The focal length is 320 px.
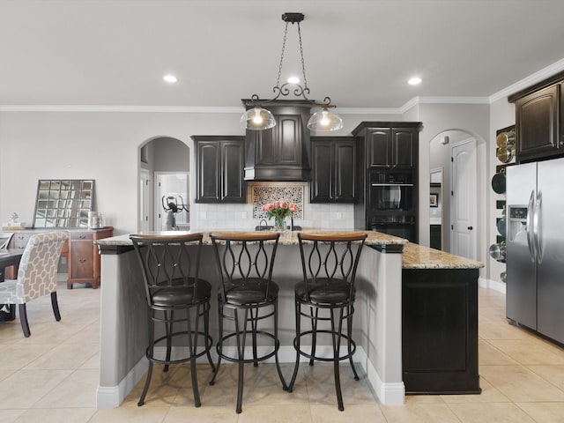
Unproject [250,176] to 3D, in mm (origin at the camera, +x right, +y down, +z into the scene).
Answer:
(-462, -514, 4707)

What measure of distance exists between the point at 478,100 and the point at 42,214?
7006 mm

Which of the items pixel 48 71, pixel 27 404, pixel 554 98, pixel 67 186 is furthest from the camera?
pixel 67 186

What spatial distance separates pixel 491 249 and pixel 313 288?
10.7 feet

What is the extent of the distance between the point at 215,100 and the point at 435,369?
14.3ft

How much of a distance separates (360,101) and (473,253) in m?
2.95

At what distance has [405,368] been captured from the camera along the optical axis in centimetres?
215

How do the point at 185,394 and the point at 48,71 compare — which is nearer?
the point at 185,394

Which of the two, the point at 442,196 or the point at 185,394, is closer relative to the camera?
the point at 185,394

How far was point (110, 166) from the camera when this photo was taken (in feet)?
17.1

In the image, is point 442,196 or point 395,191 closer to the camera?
point 395,191

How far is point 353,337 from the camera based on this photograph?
8.70ft

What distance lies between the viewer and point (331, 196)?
4938 millimetres

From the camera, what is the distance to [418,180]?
4555mm

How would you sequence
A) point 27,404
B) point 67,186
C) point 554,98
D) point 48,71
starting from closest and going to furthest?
point 27,404 → point 554,98 → point 48,71 → point 67,186

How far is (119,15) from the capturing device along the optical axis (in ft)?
8.75

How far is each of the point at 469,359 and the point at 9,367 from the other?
345cm

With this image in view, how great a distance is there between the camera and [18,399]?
2.10m

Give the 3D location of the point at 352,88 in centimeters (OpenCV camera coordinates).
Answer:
(96, -168, 436)

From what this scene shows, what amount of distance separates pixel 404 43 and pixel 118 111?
4.36 m

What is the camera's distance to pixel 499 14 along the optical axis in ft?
8.70

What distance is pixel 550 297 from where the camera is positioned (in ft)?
9.51

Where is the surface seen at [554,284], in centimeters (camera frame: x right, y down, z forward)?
(244, 65, 286)
